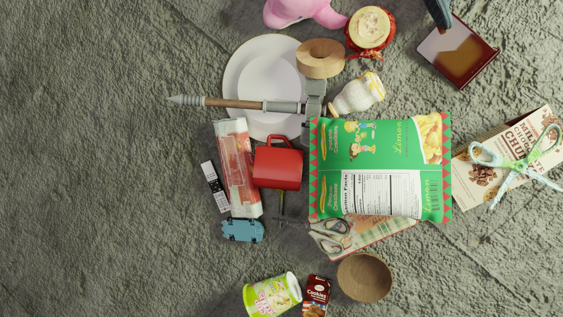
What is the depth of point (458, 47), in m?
0.725
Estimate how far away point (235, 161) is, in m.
0.870
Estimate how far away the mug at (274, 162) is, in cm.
83.6
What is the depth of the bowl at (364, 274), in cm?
85.3
